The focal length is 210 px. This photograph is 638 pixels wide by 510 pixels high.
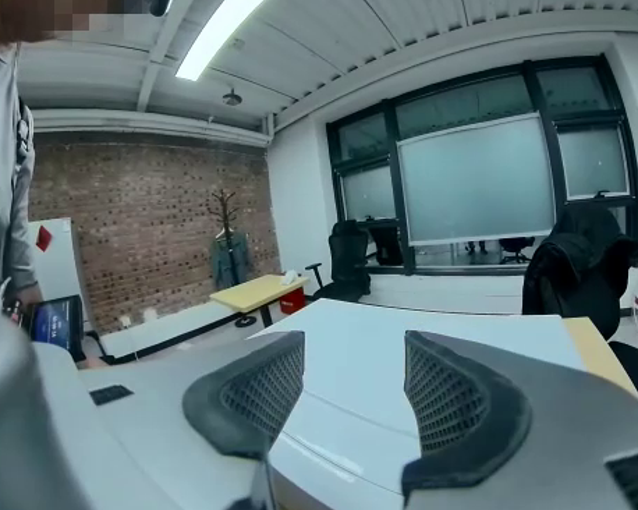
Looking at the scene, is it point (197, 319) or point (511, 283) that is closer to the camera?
point (511, 283)

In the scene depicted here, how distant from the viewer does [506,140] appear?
144.3 centimetres

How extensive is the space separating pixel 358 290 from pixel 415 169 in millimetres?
1553

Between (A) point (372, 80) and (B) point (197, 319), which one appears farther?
(B) point (197, 319)

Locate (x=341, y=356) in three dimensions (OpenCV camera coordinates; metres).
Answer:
(0.026, 0.126, 0.253)

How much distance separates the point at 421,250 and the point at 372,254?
66.8cm

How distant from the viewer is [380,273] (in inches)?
107.53

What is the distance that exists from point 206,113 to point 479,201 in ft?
12.070

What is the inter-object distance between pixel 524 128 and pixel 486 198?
0.859m

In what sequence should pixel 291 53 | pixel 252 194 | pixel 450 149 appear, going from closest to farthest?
pixel 291 53
pixel 450 149
pixel 252 194

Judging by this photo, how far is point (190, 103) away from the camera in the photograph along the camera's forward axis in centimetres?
215.4

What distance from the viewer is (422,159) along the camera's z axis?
6.879 feet

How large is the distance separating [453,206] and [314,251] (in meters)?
1.930

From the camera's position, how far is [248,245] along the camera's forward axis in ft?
10.184

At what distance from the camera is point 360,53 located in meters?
1.614

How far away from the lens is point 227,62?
157.3 centimetres

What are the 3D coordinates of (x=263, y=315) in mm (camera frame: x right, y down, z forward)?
(-461, 505, 1758)

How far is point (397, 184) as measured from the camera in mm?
2293

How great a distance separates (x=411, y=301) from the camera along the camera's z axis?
94.08 inches

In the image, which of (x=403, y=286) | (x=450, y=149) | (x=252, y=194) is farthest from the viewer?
(x=252, y=194)

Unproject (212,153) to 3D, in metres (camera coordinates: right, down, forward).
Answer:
(-1.568, -1.395, 2.725)

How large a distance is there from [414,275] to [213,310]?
2665 millimetres
